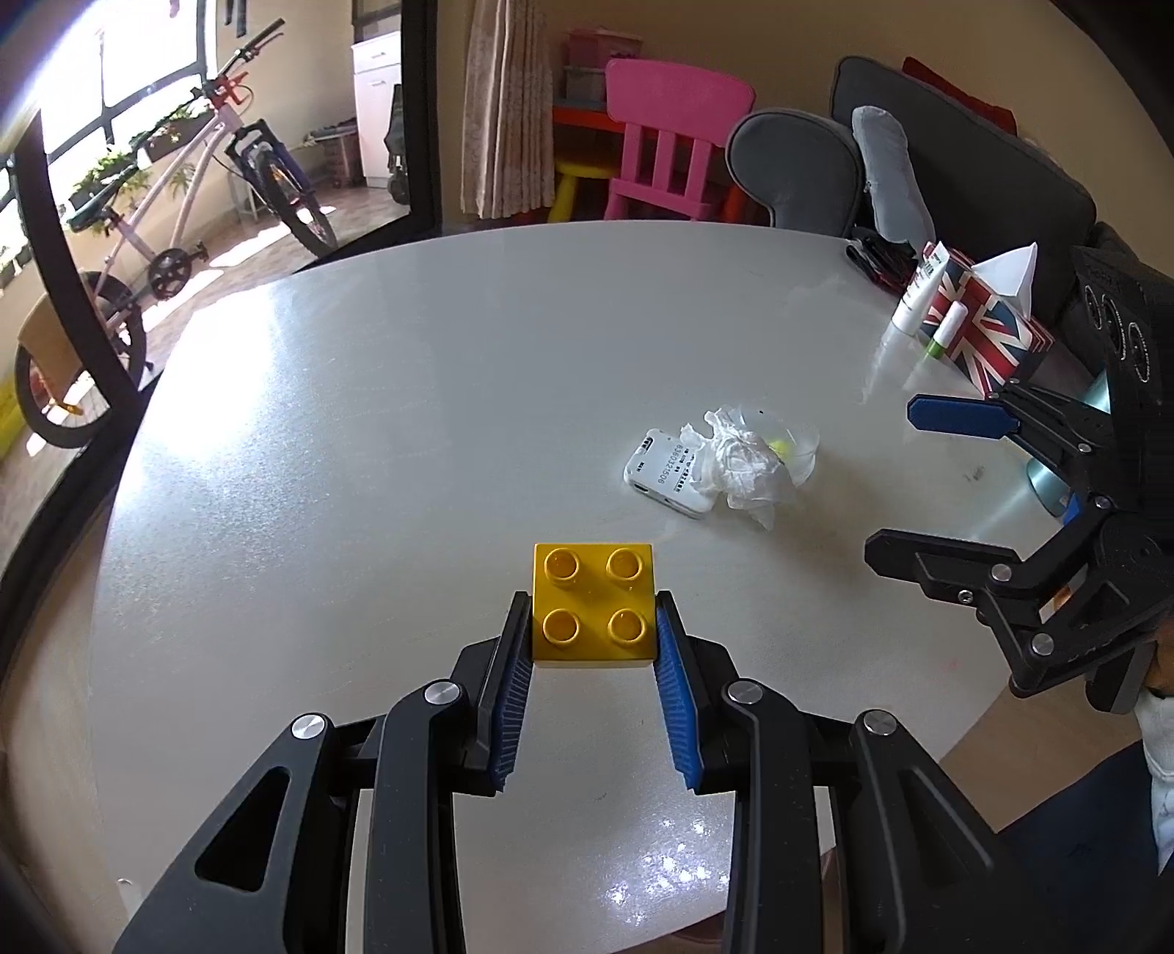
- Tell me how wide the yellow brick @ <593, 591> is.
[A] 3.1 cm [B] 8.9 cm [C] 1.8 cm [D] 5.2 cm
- [A] 3.1 cm
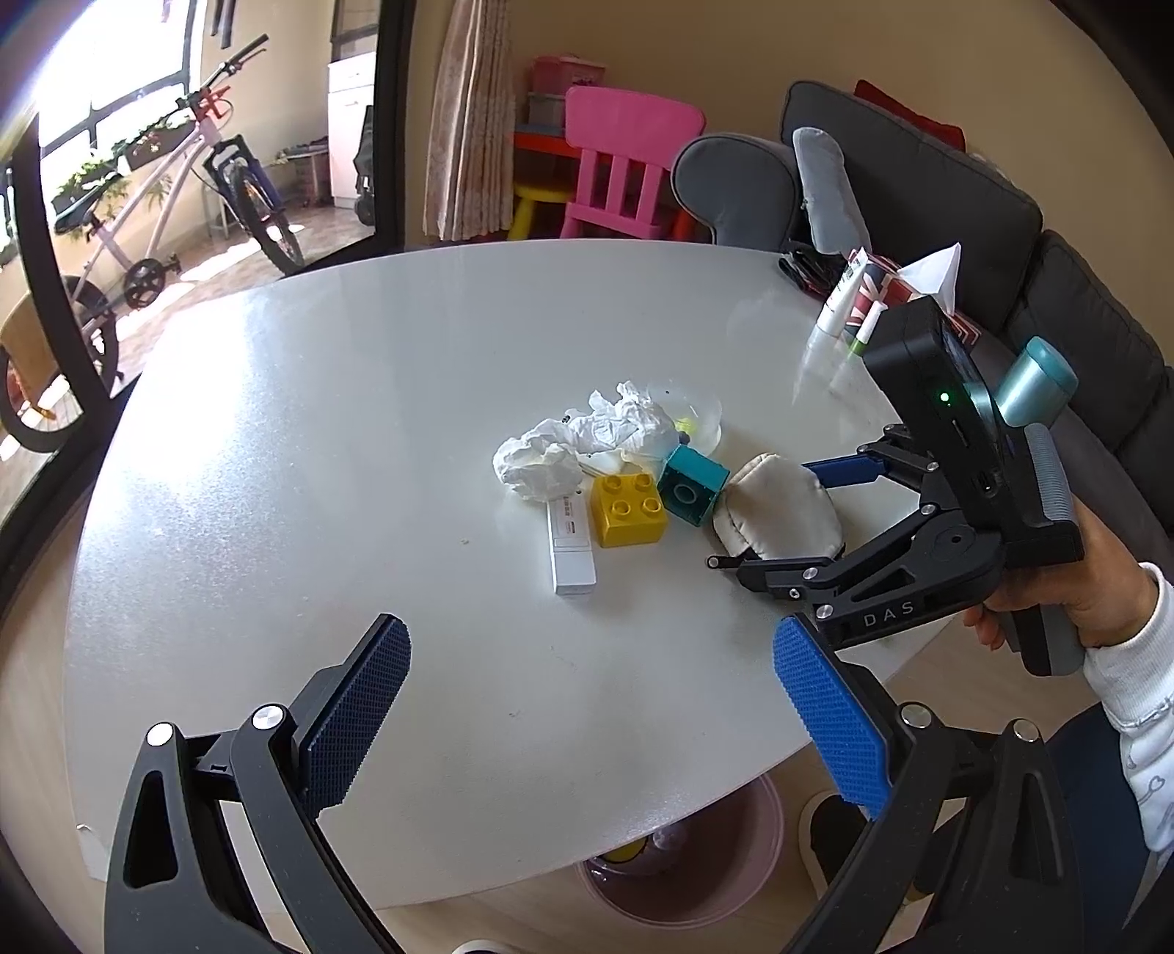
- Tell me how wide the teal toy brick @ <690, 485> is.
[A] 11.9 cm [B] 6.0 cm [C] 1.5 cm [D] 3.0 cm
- [D] 3.0 cm
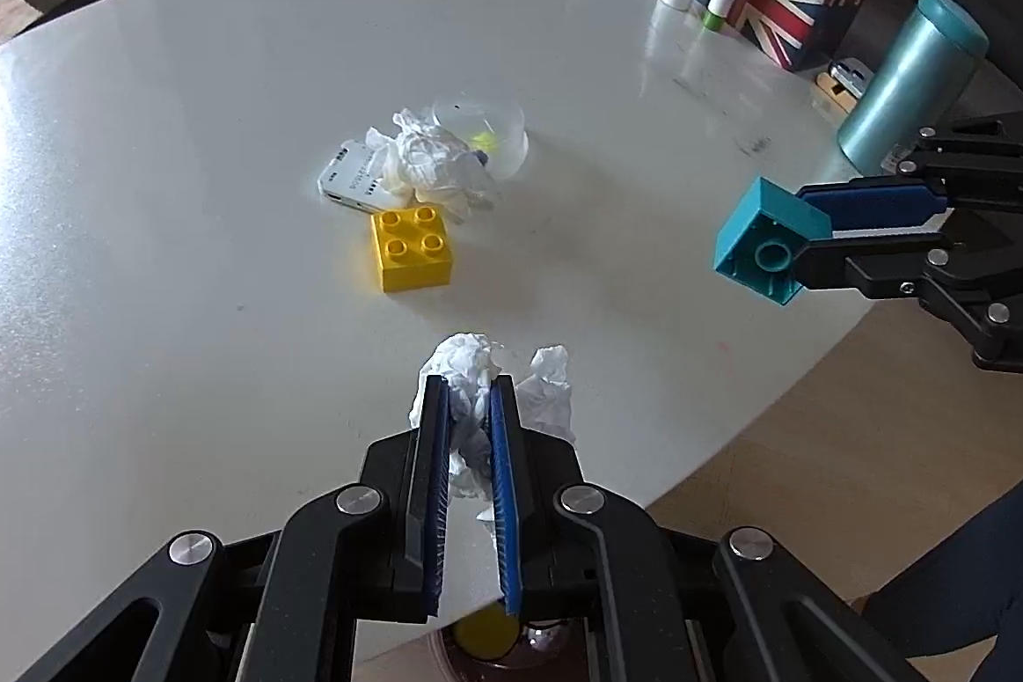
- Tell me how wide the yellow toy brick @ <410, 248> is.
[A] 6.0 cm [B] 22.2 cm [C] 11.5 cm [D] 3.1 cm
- [D] 3.1 cm
